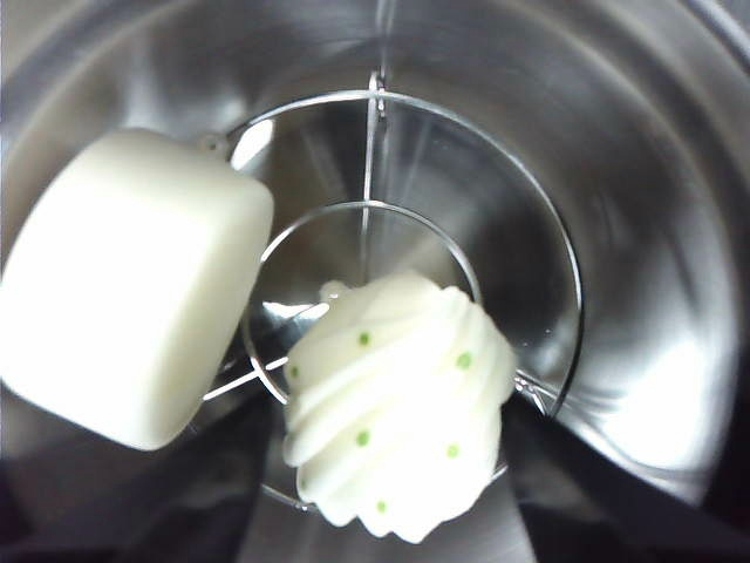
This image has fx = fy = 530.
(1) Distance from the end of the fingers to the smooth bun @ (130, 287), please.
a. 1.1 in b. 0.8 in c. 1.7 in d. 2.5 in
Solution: d.
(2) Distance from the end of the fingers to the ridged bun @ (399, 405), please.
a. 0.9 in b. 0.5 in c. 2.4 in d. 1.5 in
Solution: a.
